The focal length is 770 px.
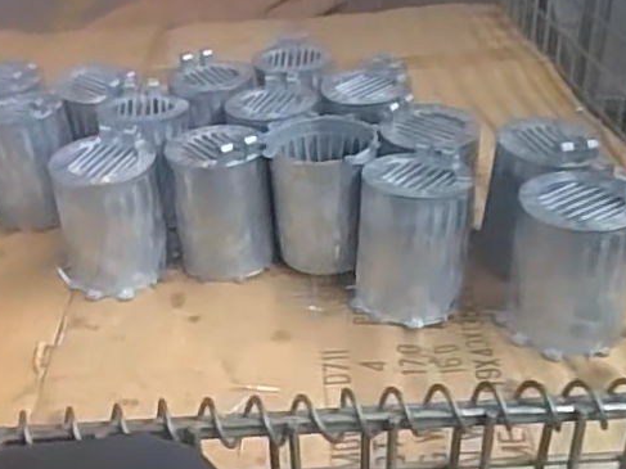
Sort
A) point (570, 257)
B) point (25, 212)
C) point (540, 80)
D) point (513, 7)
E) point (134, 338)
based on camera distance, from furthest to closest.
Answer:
1. point (513, 7)
2. point (540, 80)
3. point (25, 212)
4. point (134, 338)
5. point (570, 257)

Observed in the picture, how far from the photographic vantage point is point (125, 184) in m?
0.615

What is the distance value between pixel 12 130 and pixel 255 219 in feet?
0.786

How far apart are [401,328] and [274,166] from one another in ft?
0.535

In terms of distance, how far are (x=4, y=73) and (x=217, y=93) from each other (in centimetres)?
24.9

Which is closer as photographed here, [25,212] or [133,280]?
[133,280]

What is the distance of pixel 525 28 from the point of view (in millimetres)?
1101

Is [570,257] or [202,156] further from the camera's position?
[202,156]

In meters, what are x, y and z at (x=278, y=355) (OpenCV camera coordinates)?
(-0.027, 0.093, 0.593)

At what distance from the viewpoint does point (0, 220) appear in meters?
0.765

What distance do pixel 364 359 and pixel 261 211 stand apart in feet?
0.544

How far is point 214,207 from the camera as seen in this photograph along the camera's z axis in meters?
0.655

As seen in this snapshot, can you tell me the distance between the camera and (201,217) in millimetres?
660

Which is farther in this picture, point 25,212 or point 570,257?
point 25,212

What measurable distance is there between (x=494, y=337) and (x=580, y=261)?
3.97 inches

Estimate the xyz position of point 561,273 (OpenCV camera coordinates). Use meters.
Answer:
(0.176, 0.027, 0.552)

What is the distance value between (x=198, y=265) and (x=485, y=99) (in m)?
0.469

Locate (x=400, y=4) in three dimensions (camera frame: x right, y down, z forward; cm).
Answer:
(14.7, -38.8, 130.4)

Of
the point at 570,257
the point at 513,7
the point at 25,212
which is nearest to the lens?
the point at 570,257

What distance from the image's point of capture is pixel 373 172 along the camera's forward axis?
613 millimetres

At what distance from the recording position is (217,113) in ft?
2.422

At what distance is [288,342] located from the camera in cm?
60.4

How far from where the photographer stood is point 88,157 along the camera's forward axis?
0.640 meters
